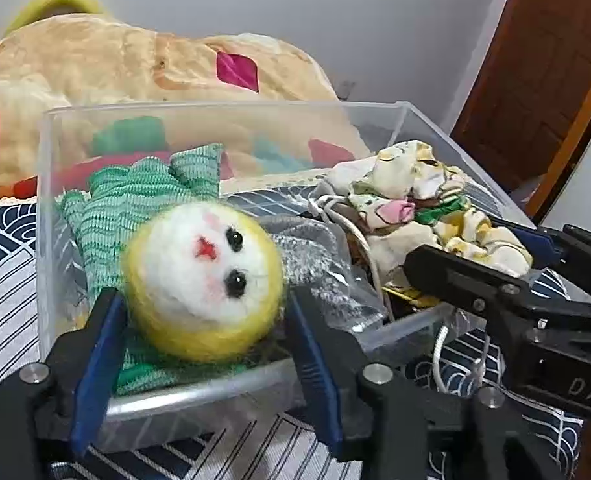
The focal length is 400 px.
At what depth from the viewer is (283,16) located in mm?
1435

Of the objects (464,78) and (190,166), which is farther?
(464,78)

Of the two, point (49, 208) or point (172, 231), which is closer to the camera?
point (172, 231)

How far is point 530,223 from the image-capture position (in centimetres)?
21.6

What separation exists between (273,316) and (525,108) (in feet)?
7.38

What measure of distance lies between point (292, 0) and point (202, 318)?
5.316 ft

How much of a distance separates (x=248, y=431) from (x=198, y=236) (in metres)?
0.11

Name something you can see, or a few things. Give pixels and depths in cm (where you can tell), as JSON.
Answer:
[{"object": "clear plastic bin", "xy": [58, 231]}, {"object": "beige quilt", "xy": [142, 69], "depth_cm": 56.3}, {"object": "yellow-and-white floral cloth", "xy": [420, 198], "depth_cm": 17.5}]

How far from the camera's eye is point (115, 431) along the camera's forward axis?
115 mm

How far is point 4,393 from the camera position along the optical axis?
6.1 cm

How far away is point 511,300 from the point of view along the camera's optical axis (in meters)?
0.12

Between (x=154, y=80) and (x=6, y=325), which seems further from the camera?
(x=154, y=80)

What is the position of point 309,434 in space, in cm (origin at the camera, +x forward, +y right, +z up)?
(17.4, 1.1, -9.2)

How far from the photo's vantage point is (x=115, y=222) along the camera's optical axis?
0.14 m

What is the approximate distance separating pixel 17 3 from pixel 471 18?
87.47 inches

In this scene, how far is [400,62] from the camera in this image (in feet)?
6.12

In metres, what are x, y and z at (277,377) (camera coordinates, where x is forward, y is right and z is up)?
(0.113, -0.004, -0.040)

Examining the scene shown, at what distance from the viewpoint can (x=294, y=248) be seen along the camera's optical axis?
0.15 m
